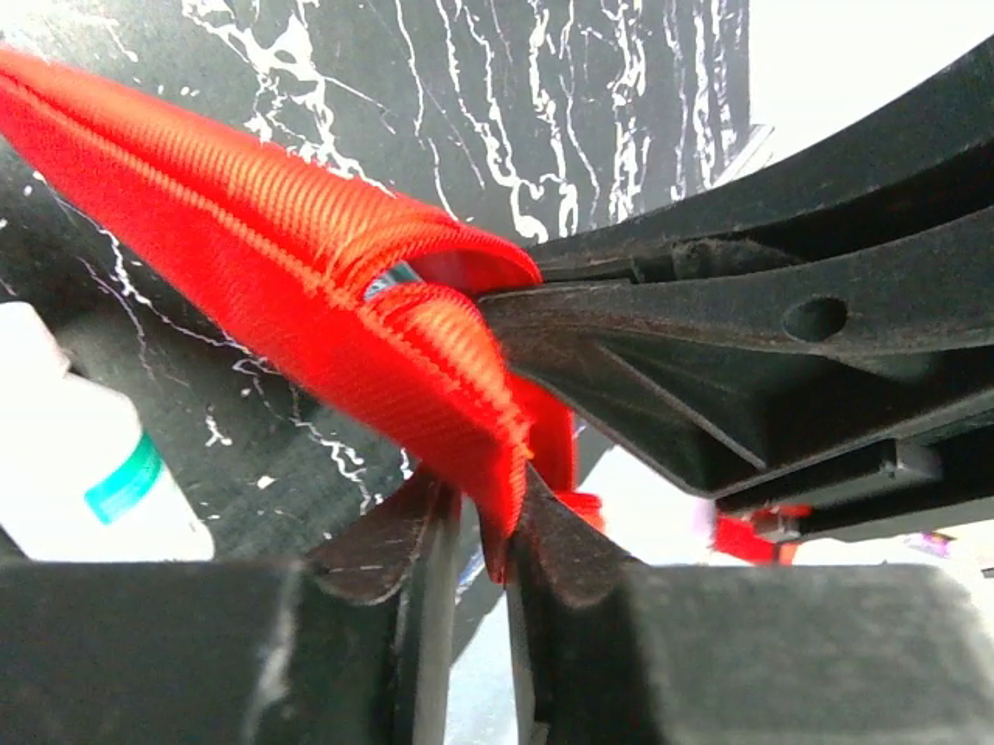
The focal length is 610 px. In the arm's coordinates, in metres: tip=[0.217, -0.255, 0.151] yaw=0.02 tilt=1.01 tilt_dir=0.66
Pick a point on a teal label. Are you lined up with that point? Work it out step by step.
Teal label: at (121, 489)
Spot straight below the gripper: (198, 352)
Error right in the picture: about -0.048 m
Error up in the picture: about -0.021 m
Picture right, in the arm's axes = (cos(yaw), sin(yaw)) = (cos(0.02), sin(0.02)) = (1.000, 0.020)
Picture up, in the arm's axes = (-sin(yaw), cos(yaw)) = (-0.020, 1.000)
Move = error right * picture right + error up * picture up = -0.048 * (1.000, 0.020) + (-0.021) * (-0.020, 1.000) = (-0.048, -0.022) m
Goal = tip + move = (0.217, -0.255) + (-0.048, -0.022) = (0.169, -0.277) m
Distance to move = sqrt((-0.048)^2 + (-0.022)^2) = 0.053 m
Lined up (within 0.02 m)? 0.053 >= 0.02, so no
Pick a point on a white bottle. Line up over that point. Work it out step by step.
White bottle: at (90, 492)
Spot straight below the gripper: (198, 352)
Error right in the picture: about -0.056 m
Error up in the picture: about -0.018 m
Picture right, in the arm's axes = (cos(yaw), sin(yaw)) = (cos(0.02), sin(0.02)) = (1.000, 0.020)
Picture up, in the arm's axes = (-sin(yaw), cos(yaw)) = (-0.020, 1.000)
Move = error right * picture right + error up * picture up = -0.056 * (1.000, 0.020) + (-0.018) * (-0.020, 1.000) = (-0.056, -0.019) m
Goal = tip + move = (0.217, -0.255) + (-0.056, -0.019) = (0.161, -0.274) m
Distance to move = sqrt((-0.056)^2 + (-0.019)^2) = 0.059 m
Lined up before the move (within 0.02 m)? 0.059 >= 0.02, so no
